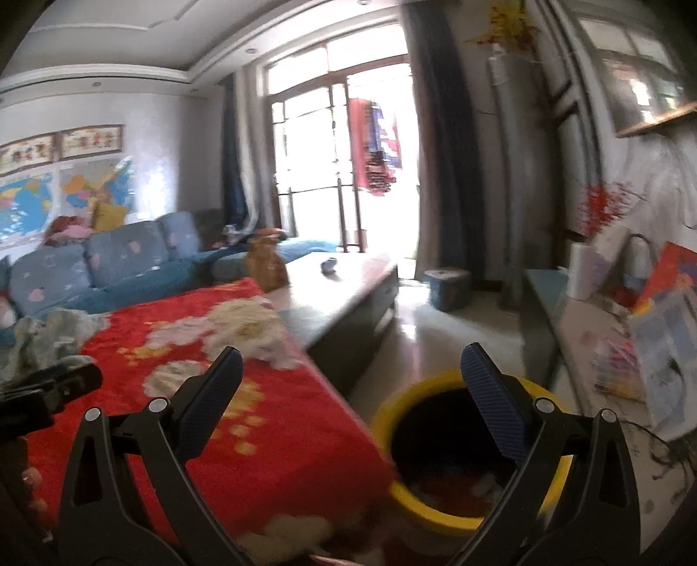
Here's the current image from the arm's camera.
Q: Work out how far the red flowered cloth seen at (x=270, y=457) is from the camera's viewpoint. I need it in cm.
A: Approx. 19.1 cm
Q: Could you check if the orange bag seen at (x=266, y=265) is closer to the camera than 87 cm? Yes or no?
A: No
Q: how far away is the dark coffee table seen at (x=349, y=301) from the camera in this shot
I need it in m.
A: Approx. 0.993 m
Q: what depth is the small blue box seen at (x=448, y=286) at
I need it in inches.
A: Approx. 66.1 in
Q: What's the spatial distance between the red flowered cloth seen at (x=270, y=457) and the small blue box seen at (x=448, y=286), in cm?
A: Approx. 165.5 cm
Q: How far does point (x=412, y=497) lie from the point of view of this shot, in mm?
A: Approx. 187 mm
